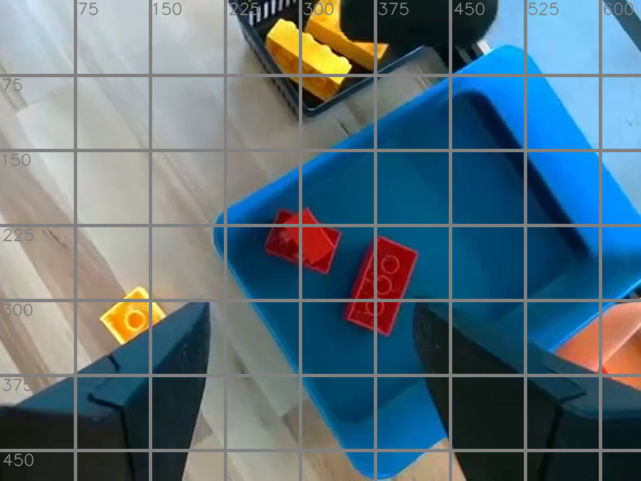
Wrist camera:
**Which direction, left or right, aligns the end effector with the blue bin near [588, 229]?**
Right.

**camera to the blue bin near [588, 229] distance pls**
Around 33.9 centimetres.

